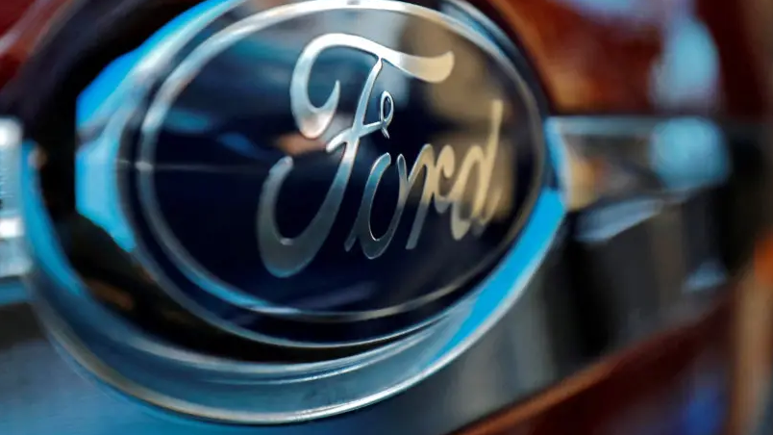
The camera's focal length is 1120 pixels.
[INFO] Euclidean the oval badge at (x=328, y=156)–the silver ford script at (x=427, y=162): 4.6 cm.
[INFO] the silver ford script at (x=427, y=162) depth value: 36.5 cm.
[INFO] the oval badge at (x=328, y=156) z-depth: 33.5 cm.
